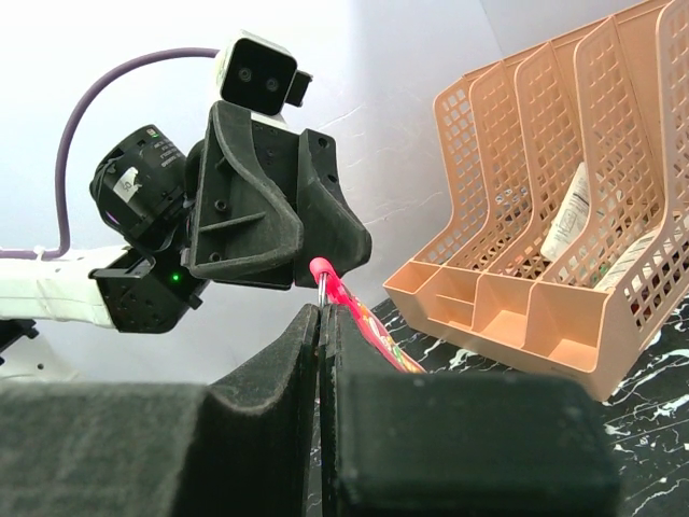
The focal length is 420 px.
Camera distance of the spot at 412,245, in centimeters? roughly 82.1 centimeters
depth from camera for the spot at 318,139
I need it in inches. roughly 10.5 inches
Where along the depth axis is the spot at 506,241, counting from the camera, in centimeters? roughly 65.7 centimeters
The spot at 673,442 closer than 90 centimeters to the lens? yes
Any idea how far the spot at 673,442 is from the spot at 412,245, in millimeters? roughly 528 millimeters
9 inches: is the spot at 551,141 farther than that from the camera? yes
